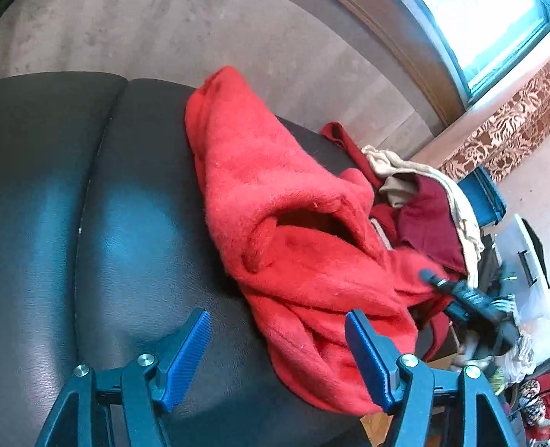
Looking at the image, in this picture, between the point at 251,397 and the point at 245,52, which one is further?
the point at 245,52

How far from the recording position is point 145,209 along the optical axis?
20.8 centimetres

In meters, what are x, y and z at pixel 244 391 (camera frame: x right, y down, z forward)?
(-0.027, 0.141, 0.163)

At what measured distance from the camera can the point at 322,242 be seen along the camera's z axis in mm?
185

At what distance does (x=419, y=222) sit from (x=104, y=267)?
51.4 cm

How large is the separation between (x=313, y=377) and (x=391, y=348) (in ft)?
0.395

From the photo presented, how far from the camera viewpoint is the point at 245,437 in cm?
13.6

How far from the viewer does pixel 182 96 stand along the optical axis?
345 mm

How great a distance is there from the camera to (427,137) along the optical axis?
67.9 cm

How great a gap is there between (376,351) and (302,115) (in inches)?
22.61

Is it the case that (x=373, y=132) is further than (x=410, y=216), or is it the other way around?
(x=373, y=132)

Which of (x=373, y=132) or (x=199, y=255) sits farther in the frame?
(x=373, y=132)

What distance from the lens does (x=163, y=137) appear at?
0.887 feet

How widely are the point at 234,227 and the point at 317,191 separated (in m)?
0.063

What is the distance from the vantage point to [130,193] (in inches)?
8.13

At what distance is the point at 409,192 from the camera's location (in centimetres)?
49.4

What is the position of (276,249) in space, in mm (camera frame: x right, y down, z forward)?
(1, 20, 181)
